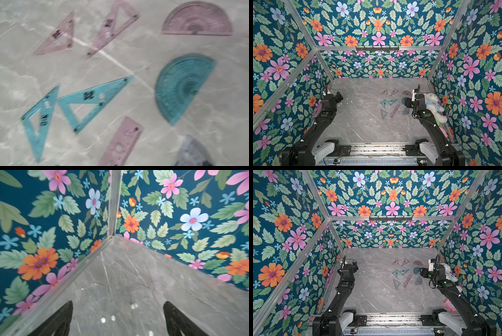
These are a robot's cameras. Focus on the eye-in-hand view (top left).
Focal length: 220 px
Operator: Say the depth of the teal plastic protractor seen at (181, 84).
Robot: ~0.292 m
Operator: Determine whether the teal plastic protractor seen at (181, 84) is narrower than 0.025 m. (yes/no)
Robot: no
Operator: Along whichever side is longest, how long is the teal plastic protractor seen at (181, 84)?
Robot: ~0.092 m
